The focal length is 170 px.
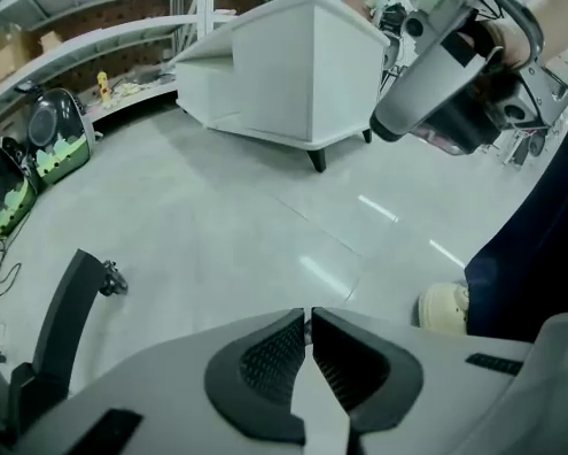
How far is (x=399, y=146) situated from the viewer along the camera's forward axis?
0.704 metres

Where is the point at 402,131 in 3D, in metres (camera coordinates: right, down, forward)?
(0.067, -0.057, 0.080)

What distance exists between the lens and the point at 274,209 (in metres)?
0.388

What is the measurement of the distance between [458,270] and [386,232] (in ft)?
0.677

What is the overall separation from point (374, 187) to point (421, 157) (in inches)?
19.09

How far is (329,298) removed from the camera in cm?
26.2

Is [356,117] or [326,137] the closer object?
[326,137]

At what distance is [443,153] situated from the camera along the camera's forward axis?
2.433 ft

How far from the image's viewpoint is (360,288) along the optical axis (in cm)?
27.1

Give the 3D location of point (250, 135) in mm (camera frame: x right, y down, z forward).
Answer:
(-115, -302, 537)

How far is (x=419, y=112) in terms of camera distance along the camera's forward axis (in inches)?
2.70

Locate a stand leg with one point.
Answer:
(57, 328)

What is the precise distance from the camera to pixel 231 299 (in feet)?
0.853

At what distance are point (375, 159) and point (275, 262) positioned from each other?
0.558m

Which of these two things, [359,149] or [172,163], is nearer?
[172,163]

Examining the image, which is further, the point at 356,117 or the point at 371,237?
the point at 356,117

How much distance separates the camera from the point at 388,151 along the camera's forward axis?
64.8 centimetres

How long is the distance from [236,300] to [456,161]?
127.0cm
